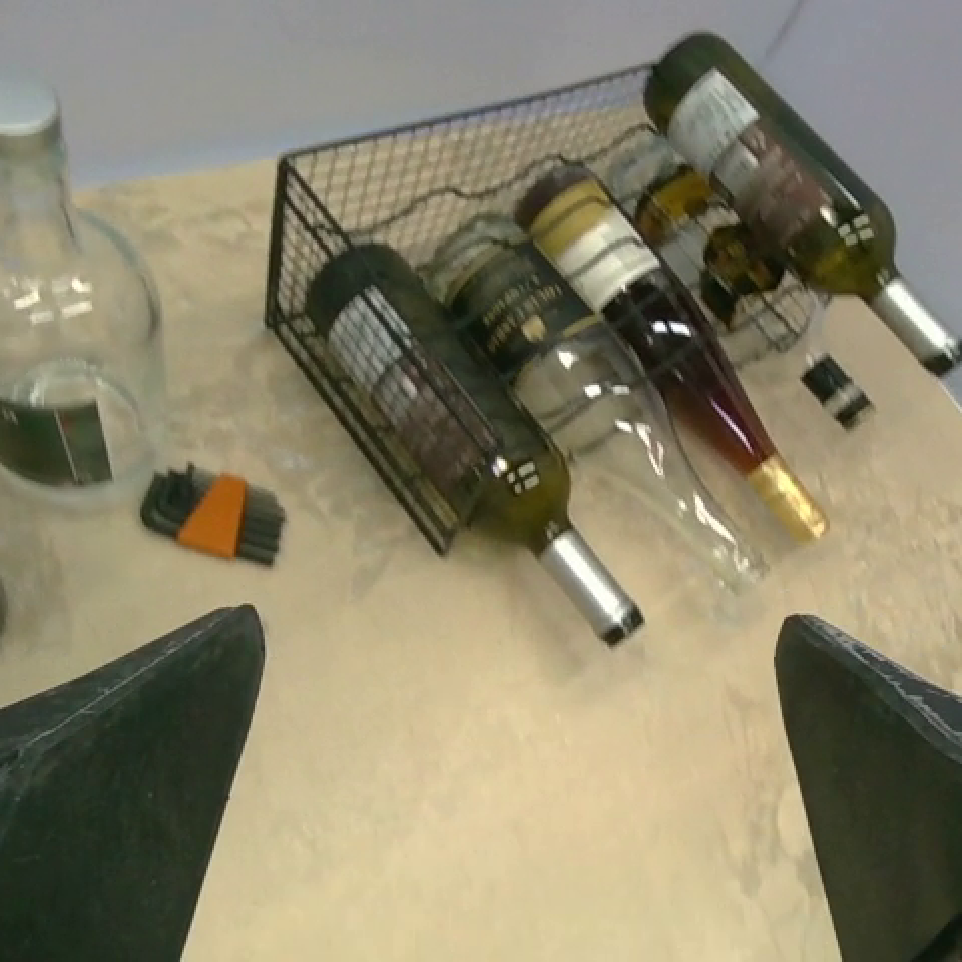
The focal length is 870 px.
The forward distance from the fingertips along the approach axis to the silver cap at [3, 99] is 0.216 m.
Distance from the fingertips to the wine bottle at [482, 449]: 0.354 m.
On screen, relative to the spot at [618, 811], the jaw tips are higher.
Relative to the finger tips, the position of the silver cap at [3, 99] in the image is higher.
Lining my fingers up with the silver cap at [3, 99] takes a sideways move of 0.186 m left.
